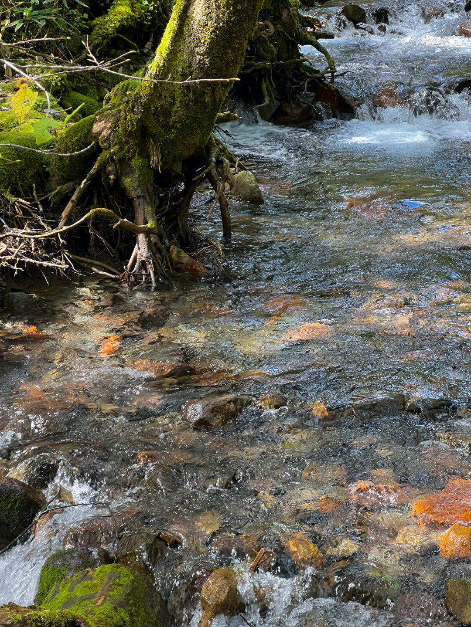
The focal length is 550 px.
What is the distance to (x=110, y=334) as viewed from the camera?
5.10 m

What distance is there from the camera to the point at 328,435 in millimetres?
3729

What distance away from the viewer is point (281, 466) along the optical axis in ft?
11.3

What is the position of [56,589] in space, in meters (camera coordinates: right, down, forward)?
(-0.87, 1.34, 2.68)

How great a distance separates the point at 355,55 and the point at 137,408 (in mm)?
15036

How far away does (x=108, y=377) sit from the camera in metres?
4.43

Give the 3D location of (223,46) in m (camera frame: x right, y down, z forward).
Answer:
(-0.11, -2.44, 5.07)

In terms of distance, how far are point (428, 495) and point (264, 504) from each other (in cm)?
93

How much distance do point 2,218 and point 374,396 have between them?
4.10 m

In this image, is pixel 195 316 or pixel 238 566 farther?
pixel 195 316

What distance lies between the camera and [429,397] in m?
3.99

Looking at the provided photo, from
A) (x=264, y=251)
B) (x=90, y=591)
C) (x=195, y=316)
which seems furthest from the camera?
(x=264, y=251)

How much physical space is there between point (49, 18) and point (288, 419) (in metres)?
6.56

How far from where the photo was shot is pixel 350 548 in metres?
2.86

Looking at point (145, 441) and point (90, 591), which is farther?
point (145, 441)

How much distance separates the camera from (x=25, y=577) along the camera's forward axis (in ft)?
9.34

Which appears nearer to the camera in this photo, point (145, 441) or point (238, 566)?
point (238, 566)

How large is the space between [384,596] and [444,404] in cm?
164

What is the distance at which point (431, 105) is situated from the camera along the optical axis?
1307 centimetres

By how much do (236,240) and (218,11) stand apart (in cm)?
289

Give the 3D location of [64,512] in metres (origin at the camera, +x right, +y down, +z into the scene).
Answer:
(-1.00, 1.16, 3.23)

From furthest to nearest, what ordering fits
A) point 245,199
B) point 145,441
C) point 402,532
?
1. point 245,199
2. point 145,441
3. point 402,532

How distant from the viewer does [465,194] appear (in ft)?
26.9
